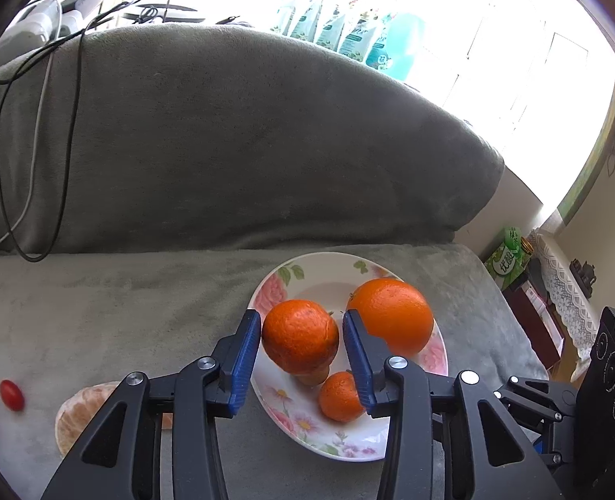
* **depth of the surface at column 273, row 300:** 18.4cm
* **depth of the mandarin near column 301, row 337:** 10.3cm
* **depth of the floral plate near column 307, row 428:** 12.4cm
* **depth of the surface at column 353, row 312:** 11.4cm
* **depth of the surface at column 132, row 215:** 18.5cm
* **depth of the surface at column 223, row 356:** 8.0cm
